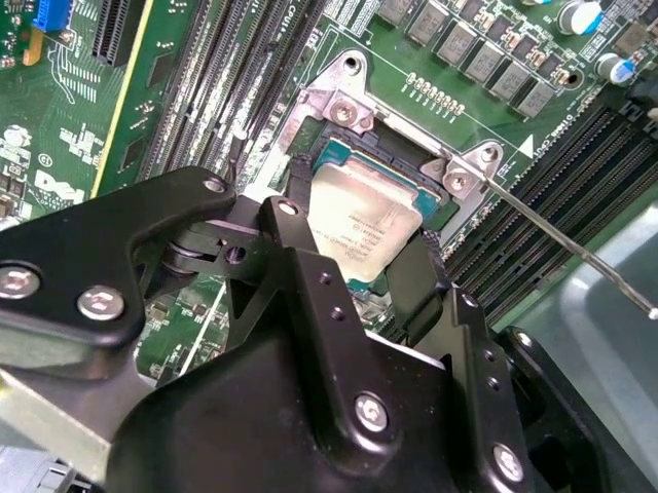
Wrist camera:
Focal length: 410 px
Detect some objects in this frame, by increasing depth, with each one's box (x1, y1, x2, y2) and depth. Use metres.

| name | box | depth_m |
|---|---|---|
| silver blue capacitor | [557, 0, 604, 35] | 0.111 |
| black RAM slot | [92, 0, 145, 68] | 0.117 |
| silver blue capacitor | [595, 52, 635, 85] | 0.117 |
| black RAM slot | [141, 0, 228, 179] | 0.123 |
| black RAM slot | [192, 1, 287, 168] | 0.127 |
| black RAM slot | [186, 5, 271, 165] | 0.127 |
| black RAM slot | [202, 0, 308, 180] | 0.130 |
| green expansion card | [0, 0, 658, 383] | 0.133 |
| black RAM slot | [248, 0, 327, 138] | 0.137 |
| black RAM slot | [164, 0, 249, 172] | 0.143 |

